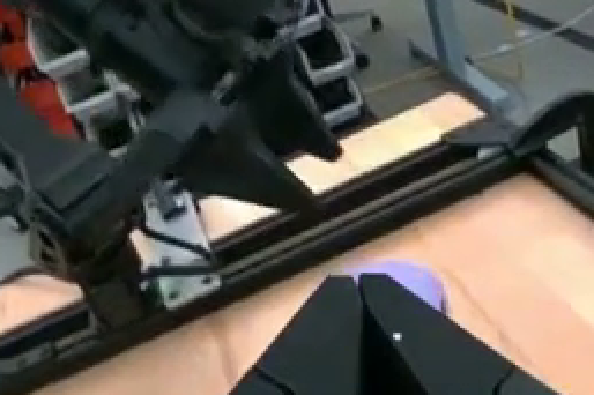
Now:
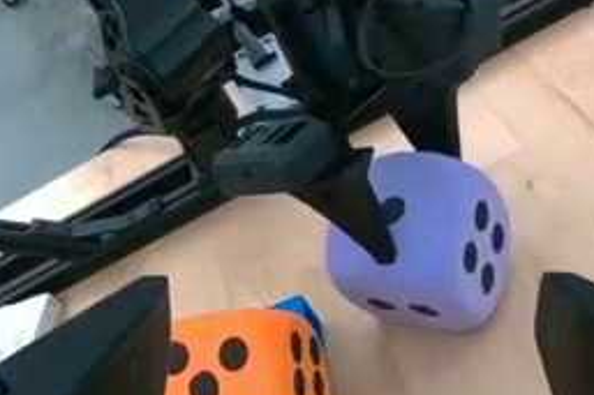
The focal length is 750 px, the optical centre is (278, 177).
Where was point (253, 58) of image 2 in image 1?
[163, 209]
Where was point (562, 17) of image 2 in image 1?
[456, 202]
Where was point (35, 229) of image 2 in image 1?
out of view
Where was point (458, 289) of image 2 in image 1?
out of view
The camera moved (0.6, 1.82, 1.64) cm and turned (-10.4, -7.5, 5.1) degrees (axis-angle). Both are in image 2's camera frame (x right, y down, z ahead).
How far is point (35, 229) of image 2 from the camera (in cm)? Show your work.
In image 1: out of view, so can't triangulate
Depth by eye ≈ 61.6 cm
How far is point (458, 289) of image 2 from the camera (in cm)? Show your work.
In image 1: out of view, so can't triangulate
Depth by eye ≈ 37.9 cm
